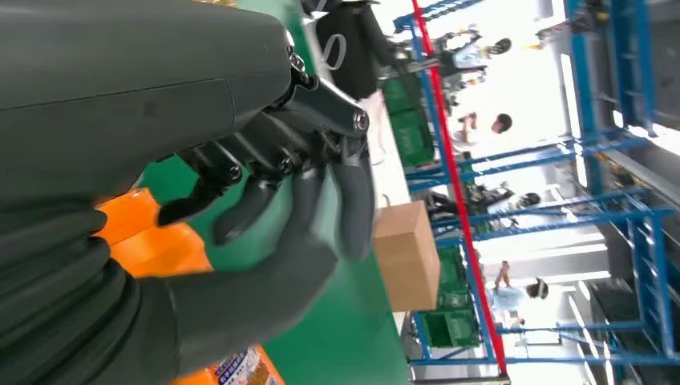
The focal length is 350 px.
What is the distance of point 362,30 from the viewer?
2.478 feet

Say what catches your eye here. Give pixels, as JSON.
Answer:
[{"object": "orange bottle", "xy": [159, 249]}]
